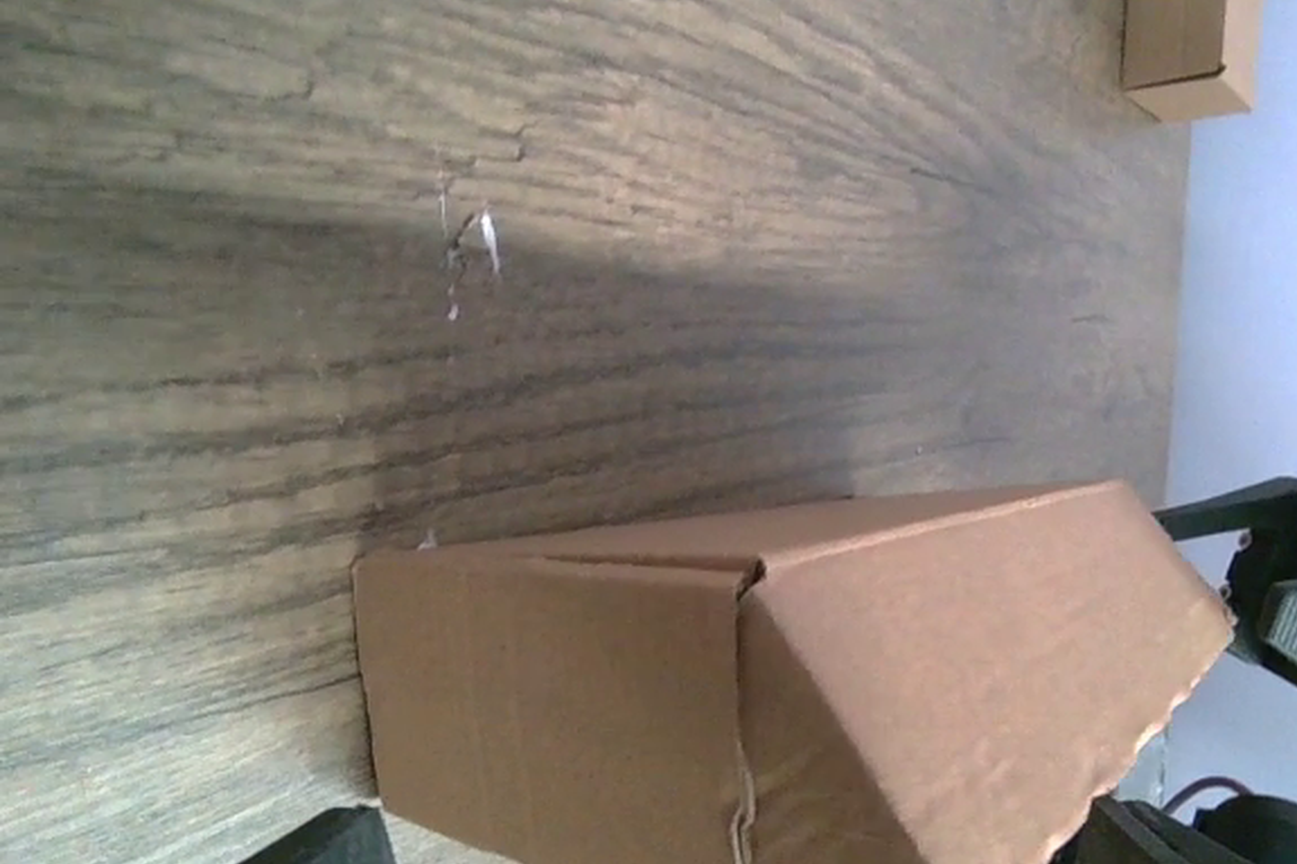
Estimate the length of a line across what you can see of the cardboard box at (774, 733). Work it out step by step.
Actual span ≈ 16.5 cm
Opposite edges: (380, 778), (1192, 687)
Apparent span = √((1192 - 380)² + (778 - 687)²) = 817 px
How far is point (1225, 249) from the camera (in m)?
0.668
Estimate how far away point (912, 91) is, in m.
0.311
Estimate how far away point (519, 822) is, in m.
0.143
